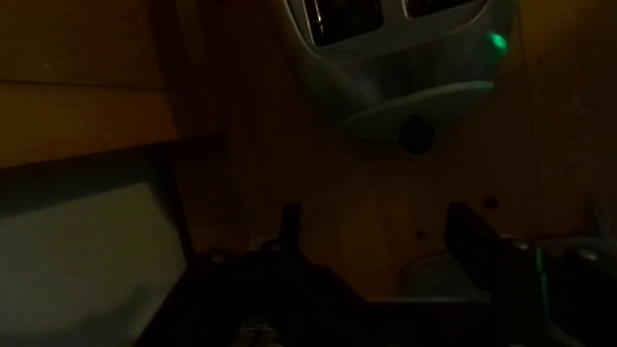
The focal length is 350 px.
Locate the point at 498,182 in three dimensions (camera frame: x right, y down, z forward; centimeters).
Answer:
(18.6, 0.7, 35.1)

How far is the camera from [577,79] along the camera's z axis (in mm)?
321

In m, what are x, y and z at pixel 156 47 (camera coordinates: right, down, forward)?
(-0.137, -0.113, 0.314)

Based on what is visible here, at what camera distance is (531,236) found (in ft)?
1.158

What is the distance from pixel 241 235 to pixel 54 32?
10.54 inches

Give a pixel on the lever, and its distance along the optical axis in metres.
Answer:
(416,135), 0.215 metres

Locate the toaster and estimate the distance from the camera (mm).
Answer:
(385, 72), 187 mm

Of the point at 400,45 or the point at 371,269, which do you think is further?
the point at 371,269

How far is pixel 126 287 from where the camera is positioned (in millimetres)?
394

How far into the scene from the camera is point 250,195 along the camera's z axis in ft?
1.348

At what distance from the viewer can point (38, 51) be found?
8.59 inches

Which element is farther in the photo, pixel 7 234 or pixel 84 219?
pixel 84 219

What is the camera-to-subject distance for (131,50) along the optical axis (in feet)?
0.943

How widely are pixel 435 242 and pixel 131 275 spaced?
0.339 meters

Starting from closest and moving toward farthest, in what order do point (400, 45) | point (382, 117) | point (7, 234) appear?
point (400, 45)
point (382, 117)
point (7, 234)

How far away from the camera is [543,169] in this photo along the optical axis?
0.340m

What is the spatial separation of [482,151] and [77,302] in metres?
0.421

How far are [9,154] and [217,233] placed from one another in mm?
255

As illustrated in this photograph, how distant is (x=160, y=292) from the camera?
43.4 cm
